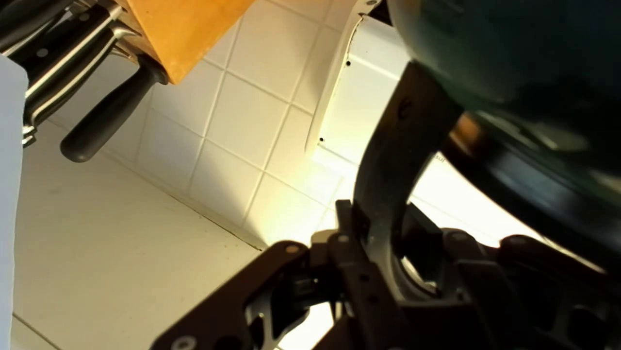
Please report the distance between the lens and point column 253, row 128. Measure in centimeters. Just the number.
55.1
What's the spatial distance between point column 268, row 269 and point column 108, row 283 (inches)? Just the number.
16.4
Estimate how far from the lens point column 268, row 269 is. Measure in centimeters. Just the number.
10.7
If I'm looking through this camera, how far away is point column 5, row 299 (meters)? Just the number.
0.241
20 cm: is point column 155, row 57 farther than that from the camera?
Yes
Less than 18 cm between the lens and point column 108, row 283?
No
